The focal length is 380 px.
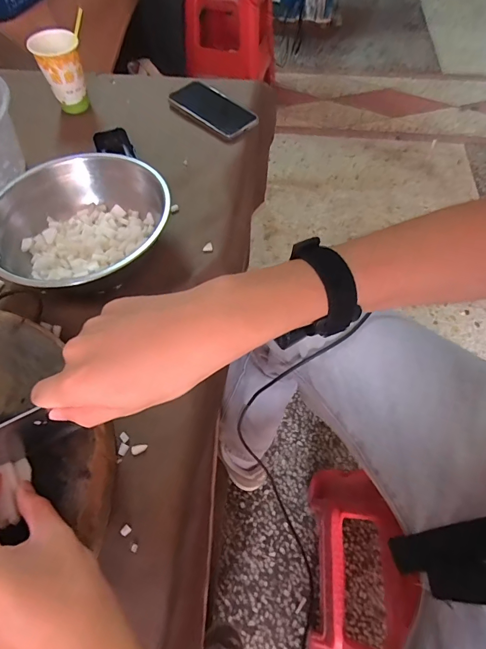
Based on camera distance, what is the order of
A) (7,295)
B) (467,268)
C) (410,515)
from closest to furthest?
1. (467,268)
2. (410,515)
3. (7,295)

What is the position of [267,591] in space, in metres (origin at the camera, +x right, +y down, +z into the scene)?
(0.056, 0.607, 0.861)

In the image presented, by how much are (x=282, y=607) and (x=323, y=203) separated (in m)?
1.34

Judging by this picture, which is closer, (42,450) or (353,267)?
(353,267)

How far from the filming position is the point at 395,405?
41.5 cm

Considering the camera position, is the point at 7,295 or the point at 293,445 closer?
the point at 7,295

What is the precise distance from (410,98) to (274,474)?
1.87 metres

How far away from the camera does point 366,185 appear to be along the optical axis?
1.56 m

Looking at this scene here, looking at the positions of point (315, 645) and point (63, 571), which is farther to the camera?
point (315, 645)

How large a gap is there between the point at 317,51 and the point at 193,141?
2.18m

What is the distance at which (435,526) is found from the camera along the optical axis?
37.1cm

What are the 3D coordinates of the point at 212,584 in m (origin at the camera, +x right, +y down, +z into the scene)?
(-0.069, 0.593, 0.866)

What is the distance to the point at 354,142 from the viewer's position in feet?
5.50

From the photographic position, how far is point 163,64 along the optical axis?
1.69 metres

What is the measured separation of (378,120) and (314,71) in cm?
55.5

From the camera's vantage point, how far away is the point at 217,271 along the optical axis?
485mm

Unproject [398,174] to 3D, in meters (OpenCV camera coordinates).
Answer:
(0.654, -0.631, 1.595)

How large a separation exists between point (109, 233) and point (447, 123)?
6.219 ft

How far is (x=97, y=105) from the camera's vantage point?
0.65 m

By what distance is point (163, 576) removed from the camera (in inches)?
12.33

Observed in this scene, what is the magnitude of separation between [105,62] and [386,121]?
1241mm

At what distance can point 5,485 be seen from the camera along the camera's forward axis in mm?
295

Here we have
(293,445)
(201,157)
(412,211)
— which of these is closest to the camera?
(201,157)
